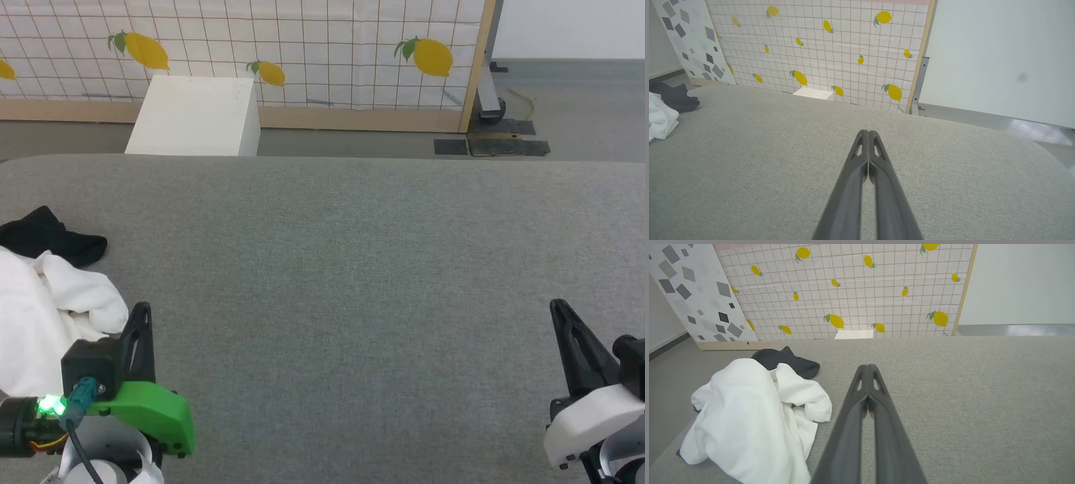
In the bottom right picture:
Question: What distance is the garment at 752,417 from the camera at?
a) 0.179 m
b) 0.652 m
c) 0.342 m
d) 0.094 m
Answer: a) 0.179 m

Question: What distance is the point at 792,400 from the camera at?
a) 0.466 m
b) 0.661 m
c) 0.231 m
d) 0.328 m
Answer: c) 0.231 m

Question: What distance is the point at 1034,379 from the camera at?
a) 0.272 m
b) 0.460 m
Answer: a) 0.272 m

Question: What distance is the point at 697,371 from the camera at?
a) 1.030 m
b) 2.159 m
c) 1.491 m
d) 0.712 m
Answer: a) 1.030 m

